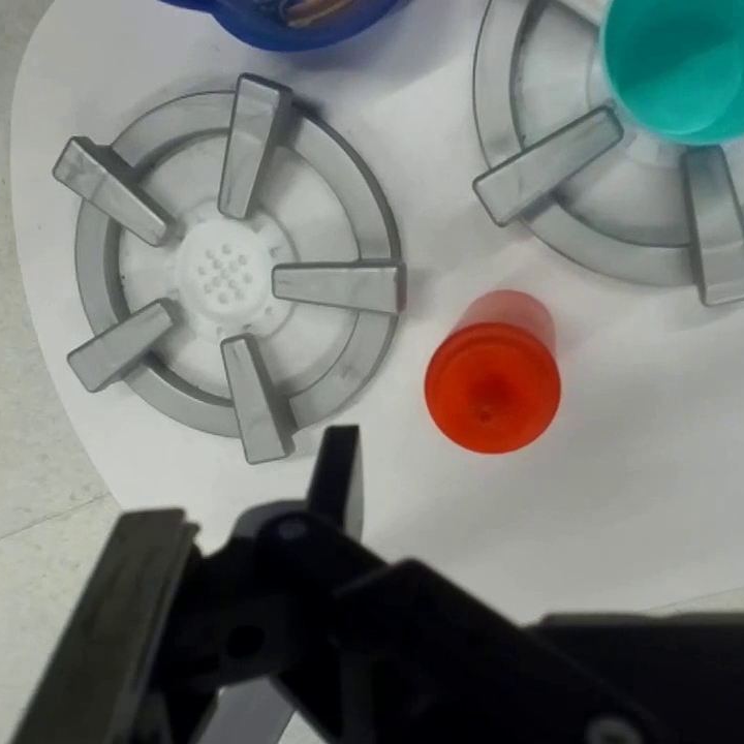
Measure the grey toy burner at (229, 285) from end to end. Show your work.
Physical span ≈ 13.7 cm
Edges: (166, 104), (288, 454)
Span in the image = √((288 - 166)² + (454 - 104)²) = 371 px
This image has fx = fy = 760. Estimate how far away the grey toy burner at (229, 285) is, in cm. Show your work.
Depth = focal length × physical span / span in the image = 760 × 13.7 / 371 = 28.1 cm
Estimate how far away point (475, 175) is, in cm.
26.9
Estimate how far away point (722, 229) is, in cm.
23.1
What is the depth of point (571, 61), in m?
0.252
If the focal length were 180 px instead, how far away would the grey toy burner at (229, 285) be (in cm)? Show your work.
Depth = focal length × physical span / span in the image = 180 × 13.7 / 371 = 6.6 cm
